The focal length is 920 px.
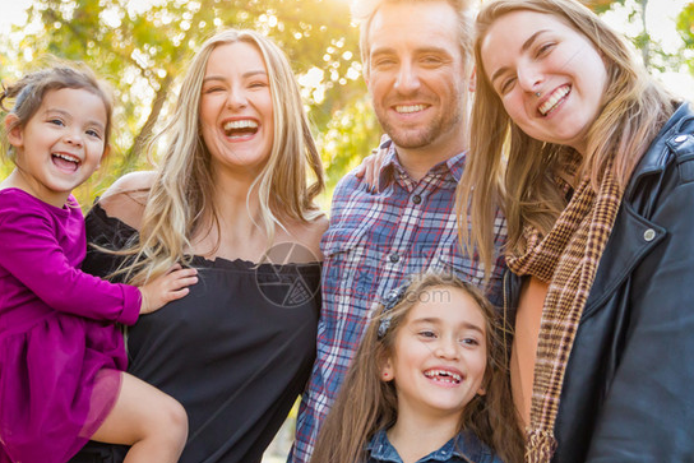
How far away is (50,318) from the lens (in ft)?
8.50

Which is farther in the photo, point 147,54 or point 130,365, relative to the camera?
point 147,54

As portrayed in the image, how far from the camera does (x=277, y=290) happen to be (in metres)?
2.72

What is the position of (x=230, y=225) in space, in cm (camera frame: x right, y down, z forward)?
(-36, -2, 287)

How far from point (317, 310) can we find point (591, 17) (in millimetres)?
1169

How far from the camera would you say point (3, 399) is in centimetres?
249

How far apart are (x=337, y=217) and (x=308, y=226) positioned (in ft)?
0.44

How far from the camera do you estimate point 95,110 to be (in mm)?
2884

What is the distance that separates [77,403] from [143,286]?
392 mm

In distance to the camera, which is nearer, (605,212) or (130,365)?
(605,212)

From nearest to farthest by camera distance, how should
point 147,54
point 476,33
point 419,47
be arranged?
point 476,33
point 419,47
point 147,54

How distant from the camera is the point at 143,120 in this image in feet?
20.0

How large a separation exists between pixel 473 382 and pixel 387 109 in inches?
35.9

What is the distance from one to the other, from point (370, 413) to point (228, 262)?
648mm

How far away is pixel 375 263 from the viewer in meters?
2.68

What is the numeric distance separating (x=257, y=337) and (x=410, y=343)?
48cm

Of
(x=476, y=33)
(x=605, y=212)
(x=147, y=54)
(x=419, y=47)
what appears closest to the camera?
(x=605, y=212)

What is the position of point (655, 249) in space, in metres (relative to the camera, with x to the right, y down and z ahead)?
(0.59, 0.03, 1.76)

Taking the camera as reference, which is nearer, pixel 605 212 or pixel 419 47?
pixel 605 212

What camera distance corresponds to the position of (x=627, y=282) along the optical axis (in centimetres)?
180

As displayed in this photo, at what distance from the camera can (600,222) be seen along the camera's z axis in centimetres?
190

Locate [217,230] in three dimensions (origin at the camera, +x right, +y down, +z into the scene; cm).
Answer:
(-40, 0, 285)

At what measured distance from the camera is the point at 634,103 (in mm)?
2005
